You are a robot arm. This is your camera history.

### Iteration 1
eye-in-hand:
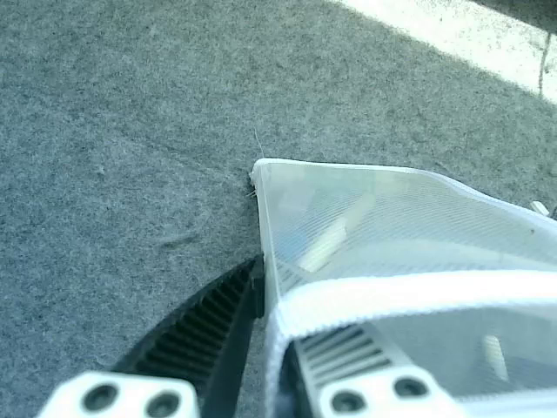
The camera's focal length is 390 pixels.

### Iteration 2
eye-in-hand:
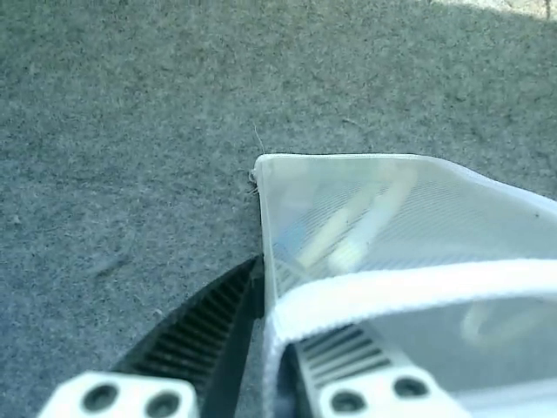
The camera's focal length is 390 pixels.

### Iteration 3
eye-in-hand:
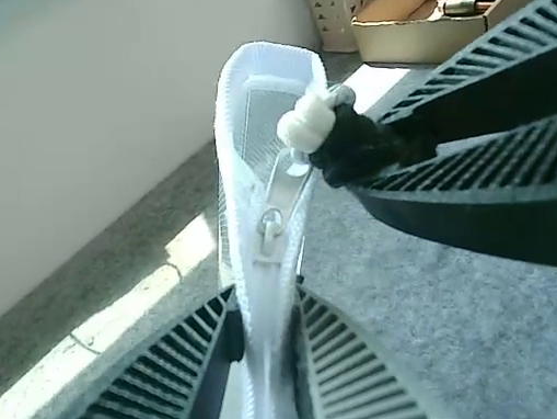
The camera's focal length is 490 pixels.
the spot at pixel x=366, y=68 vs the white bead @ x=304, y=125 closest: white bead @ x=304, y=125
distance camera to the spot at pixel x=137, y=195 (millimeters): 534
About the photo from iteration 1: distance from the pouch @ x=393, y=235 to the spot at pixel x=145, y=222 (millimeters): 170
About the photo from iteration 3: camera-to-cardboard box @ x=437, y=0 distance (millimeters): 647
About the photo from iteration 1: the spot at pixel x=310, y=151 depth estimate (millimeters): 289
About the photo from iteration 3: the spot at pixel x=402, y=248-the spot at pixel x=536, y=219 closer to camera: spot at pixel x=536, y=219
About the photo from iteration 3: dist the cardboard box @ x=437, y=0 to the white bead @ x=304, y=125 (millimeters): 613
